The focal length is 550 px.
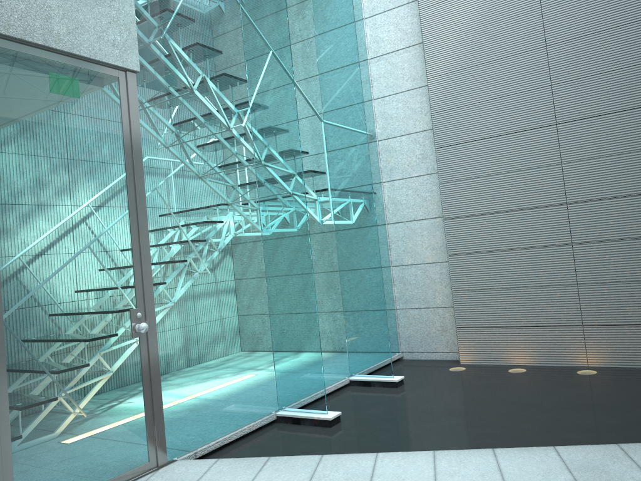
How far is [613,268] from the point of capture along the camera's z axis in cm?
410

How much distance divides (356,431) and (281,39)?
97.4 inches

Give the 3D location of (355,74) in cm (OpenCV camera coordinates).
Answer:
(27, -116, 438)

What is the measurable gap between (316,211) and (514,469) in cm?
241

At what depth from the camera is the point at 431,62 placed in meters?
4.85

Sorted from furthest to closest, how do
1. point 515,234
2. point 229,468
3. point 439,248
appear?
point 439,248 > point 515,234 > point 229,468

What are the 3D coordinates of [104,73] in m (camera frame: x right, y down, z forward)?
(-1.09, -0.74, 2.80)

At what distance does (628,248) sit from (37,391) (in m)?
3.86

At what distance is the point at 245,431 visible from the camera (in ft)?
10.8

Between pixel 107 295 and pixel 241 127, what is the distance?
1472 millimetres

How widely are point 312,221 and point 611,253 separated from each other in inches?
87.4

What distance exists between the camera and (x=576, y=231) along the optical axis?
4.22 meters

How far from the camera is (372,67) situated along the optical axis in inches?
211

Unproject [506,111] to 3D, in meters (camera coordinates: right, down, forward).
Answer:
(1.51, -0.89, 4.51)

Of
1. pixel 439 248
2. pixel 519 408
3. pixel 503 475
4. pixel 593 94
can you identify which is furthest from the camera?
pixel 439 248

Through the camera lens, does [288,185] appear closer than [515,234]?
Yes

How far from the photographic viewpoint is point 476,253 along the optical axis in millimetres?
4644

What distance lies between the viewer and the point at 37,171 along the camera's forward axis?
8.03 ft

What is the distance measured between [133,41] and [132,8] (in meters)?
0.18

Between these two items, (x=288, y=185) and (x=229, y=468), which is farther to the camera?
(x=288, y=185)

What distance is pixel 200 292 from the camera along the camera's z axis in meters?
3.17

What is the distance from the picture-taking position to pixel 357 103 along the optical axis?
4.38 m

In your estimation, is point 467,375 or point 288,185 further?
point 467,375
